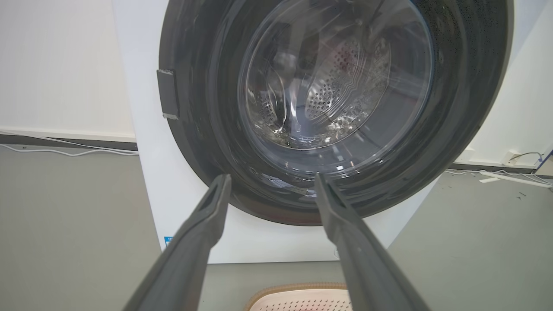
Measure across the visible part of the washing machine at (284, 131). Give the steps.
Real size ~ 53.0 cm
Opposite edges: (135, 131), (476, 131)
Size in pixels = 476 - 135 = 341 px
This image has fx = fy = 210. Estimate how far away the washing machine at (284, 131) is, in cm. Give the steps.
Depth = focal length * real size / size in pixels = 210 * 53.0 / 341 = 32.6 cm
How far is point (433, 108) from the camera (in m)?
0.326
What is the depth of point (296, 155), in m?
0.383
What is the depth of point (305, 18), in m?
0.267
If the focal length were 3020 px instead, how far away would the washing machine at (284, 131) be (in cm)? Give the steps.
Depth = focal length * real size / size in pixels = 3020 * 53.0 / 341 = 469.4 cm
